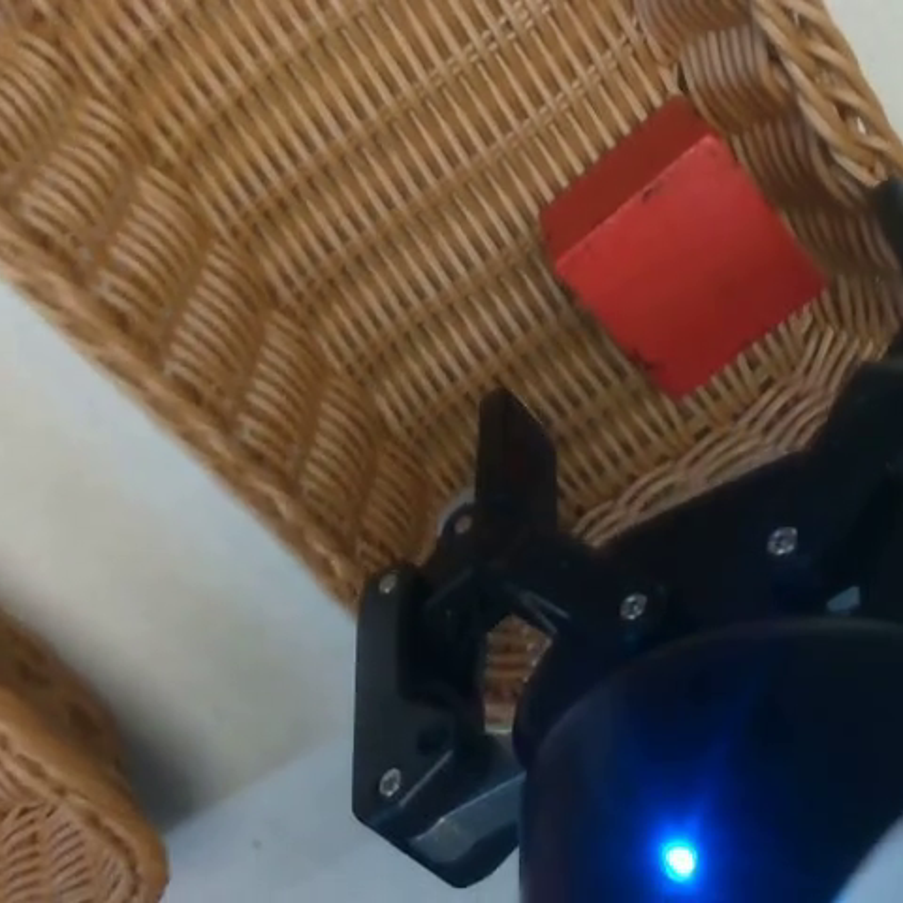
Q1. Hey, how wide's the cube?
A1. 49 mm

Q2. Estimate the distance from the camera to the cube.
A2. 275 mm

